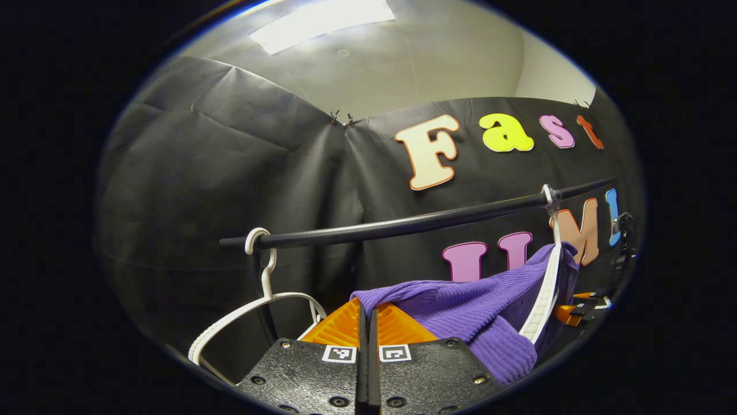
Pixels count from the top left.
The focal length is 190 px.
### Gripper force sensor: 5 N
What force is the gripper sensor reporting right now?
5 N

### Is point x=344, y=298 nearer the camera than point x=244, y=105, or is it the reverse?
Point x=244, y=105

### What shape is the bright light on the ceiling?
Roughly rectangular

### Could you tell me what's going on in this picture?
A gripper is holding a purple ribbed garment near a rail with white hangers, in front of a black backdrop decorated with colourful letters.

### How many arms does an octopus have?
An octopus has eight arms.

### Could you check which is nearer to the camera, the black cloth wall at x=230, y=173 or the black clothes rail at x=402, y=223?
The black clothes rail

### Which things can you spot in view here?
I can see a rail, white hangers, a purple garment, colourful letters, a black backdrop, a ceiling light and gripper jaws.

